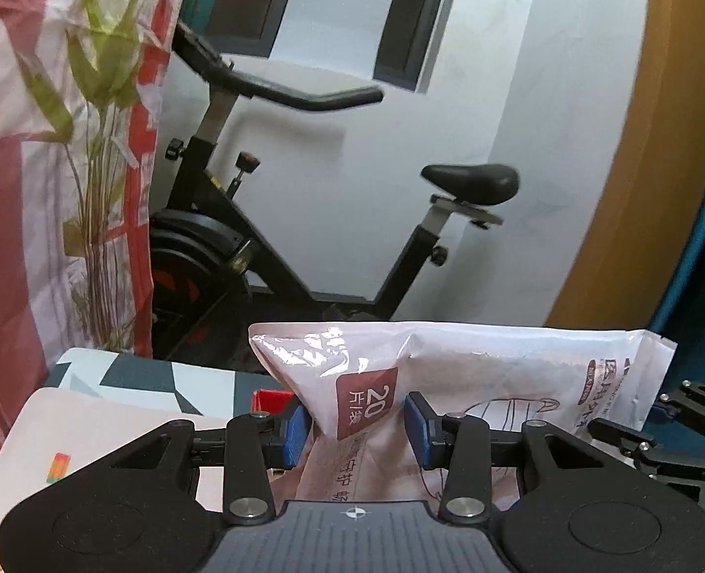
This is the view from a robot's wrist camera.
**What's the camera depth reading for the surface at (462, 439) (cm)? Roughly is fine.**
Approximately 8 cm

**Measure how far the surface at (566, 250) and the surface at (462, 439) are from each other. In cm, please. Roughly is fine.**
Approximately 77 cm

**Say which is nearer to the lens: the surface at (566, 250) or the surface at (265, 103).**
The surface at (566, 250)

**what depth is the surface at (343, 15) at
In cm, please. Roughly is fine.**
Approximately 96 cm

